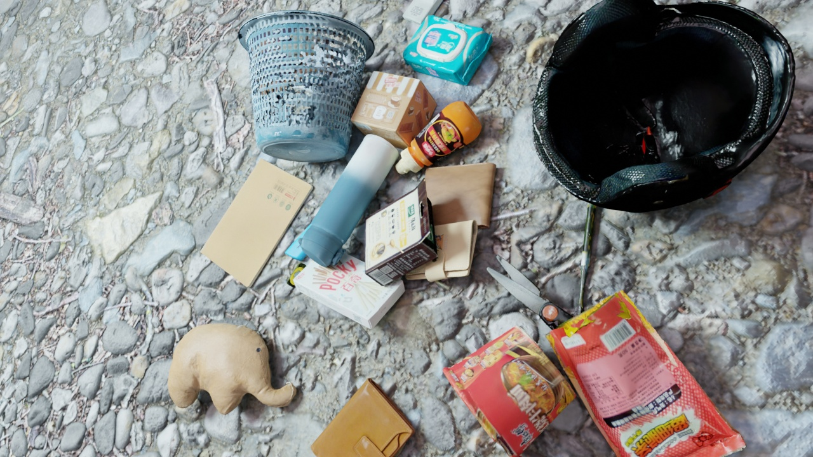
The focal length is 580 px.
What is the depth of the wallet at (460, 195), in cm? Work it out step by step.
Opposite edges: (426, 191), (493, 191)
Physical size across the line of sight: about 10.1 cm
Apparent size = 493 - 426 = 67 px
Depth = focal length * physical size / apparent size = 580 * 10.1 / 67 = 87.4 cm
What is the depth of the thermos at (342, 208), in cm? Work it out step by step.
Opposite edges: (384, 138), (314, 261)
Physical size across the line of sight: about 22.2 cm
Apparent size = sqrt((384 - 314)^2 + (261 - 138)^2) = 142 px
Depth = focal length * physical size / apparent size = 580 * 22.2 / 142 = 90.7 cm
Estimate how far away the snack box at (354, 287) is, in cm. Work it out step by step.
Opposite edges: (303, 263), (389, 308)
Physical size across the line of sight: about 14.9 cm
Apparent size = sqrt((389 - 303)^2 + (308 - 263)^2) = 97 px
Depth = focal length * physical size / apparent size = 580 * 14.9 / 97 = 89.1 cm
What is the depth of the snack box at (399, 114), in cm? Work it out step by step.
Opposite edges: (361, 94), (428, 122)
Physical size across the line of sight: about 11.8 cm
Apparent size = sqrt((428 - 361)^2 + (122 - 94)^2) = 73 px
Depth = focal length * physical size / apparent size = 580 * 11.8 / 73 = 93.8 cm
